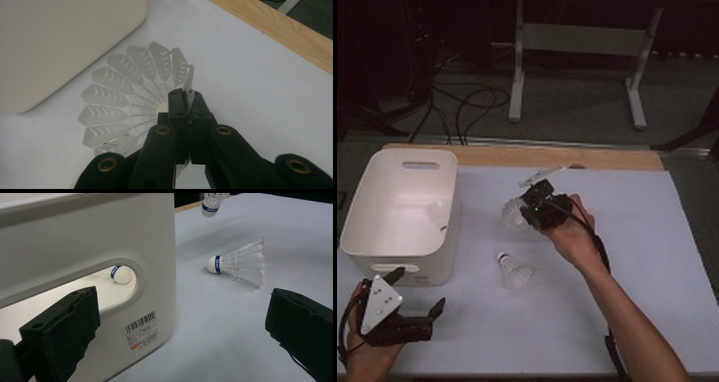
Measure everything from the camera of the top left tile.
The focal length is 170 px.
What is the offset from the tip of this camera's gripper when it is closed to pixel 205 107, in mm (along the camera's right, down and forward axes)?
(11, 0, -24)

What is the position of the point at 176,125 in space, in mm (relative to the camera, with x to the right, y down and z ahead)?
(5, 15, 80)

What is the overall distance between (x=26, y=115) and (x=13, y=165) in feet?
0.191

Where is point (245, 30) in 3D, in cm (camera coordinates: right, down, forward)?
(13.4, -10.7, 28.4)

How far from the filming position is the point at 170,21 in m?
0.285

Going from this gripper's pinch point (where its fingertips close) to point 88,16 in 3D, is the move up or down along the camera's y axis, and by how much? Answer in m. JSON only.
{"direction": "up", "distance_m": 0.089}

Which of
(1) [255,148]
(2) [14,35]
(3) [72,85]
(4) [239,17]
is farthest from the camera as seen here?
(4) [239,17]

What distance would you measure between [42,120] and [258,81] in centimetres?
29.4

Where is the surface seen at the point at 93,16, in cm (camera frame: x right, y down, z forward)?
(-8.0, -8.4, 18.5)

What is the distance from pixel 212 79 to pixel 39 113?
0.234m

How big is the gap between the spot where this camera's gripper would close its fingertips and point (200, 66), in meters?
0.154

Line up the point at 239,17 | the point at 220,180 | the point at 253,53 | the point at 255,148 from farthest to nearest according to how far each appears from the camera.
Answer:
the point at 239,17, the point at 253,53, the point at 255,148, the point at 220,180

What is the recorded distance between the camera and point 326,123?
226 millimetres

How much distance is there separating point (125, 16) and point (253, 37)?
20.3 centimetres

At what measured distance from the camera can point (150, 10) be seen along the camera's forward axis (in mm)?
294

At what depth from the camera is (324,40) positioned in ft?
1.017

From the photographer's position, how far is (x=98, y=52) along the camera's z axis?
0.757ft

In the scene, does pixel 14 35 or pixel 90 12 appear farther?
pixel 90 12

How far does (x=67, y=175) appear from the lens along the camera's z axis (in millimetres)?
189

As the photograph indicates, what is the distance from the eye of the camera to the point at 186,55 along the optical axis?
26.0 centimetres

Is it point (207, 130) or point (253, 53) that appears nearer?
point (207, 130)

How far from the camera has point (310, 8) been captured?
1.244m

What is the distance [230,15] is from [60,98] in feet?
0.978

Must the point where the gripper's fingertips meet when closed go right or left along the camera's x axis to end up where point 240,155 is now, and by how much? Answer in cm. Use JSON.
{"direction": "right", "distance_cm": 1.7}

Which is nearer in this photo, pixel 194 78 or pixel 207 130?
pixel 207 130

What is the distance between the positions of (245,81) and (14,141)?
1.007 feet

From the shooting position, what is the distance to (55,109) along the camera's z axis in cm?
21.8
